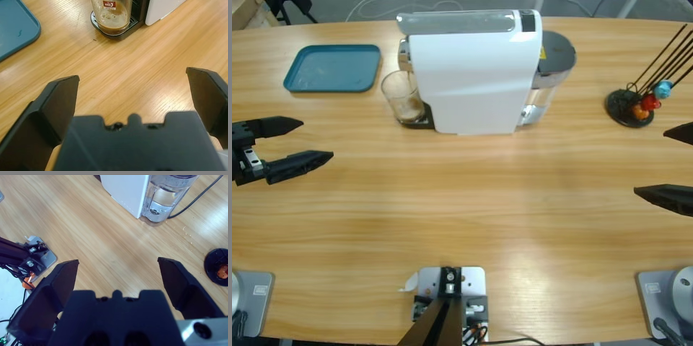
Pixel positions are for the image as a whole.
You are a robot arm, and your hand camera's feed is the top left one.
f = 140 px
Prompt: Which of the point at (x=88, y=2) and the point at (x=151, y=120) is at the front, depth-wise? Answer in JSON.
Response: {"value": "point at (x=151, y=120)"}

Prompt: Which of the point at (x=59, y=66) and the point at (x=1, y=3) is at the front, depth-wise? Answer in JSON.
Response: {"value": "point at (x=59, y=66)"}

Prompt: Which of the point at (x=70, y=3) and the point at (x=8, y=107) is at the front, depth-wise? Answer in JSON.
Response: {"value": "point at (x=8, y=107)"}

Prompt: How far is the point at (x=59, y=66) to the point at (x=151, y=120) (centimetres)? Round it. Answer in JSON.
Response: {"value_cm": 20}

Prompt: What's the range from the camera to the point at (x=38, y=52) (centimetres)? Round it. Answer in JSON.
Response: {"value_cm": 30}

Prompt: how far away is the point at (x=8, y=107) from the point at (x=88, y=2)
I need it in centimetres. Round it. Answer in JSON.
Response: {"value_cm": 28}

